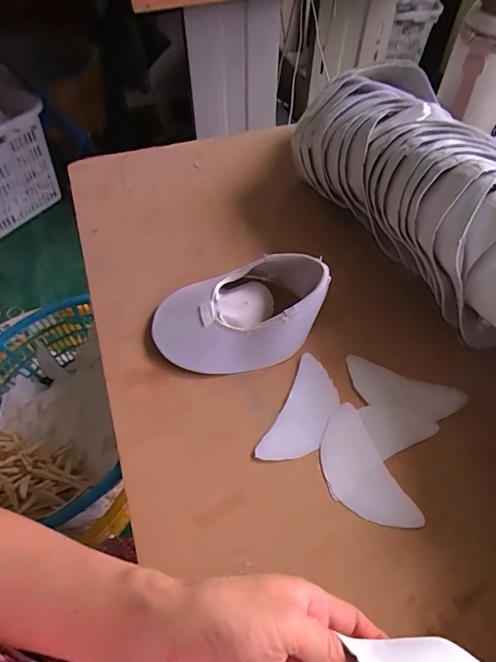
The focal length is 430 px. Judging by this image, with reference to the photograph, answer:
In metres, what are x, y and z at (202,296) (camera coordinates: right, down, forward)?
(-0.045, -0.033, 0.431)

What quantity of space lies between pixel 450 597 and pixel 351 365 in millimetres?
199

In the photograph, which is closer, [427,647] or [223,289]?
[427,647]

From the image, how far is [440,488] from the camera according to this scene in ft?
1.116

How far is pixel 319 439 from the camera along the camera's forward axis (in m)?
0.363

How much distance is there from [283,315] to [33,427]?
0.840 meters

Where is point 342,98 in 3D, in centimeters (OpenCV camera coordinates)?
(10.6, -25.7, 50.2)

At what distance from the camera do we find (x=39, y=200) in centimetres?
209.0

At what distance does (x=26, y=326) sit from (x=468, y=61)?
1068 millimetres

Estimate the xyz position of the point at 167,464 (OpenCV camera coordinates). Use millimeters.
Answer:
(-65, 109, 349)

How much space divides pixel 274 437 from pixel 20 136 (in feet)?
6.491

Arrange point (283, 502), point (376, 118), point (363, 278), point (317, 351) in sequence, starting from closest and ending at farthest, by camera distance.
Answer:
point (283, 502), point (317, 351), point (376, 118), point (363, 278)

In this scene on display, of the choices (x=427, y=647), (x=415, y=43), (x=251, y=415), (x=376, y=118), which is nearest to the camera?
(x=427, y=647)

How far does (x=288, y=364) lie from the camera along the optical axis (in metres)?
0.409

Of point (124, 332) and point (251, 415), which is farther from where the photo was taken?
point (124, 332)

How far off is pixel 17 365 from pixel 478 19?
44.89 inches

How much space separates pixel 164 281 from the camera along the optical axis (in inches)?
18.66

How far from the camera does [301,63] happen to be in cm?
182.4

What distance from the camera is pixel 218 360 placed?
0.400 meters

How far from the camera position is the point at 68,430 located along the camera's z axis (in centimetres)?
95.7

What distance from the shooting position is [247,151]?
2.113 feet

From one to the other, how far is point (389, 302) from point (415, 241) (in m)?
0.101
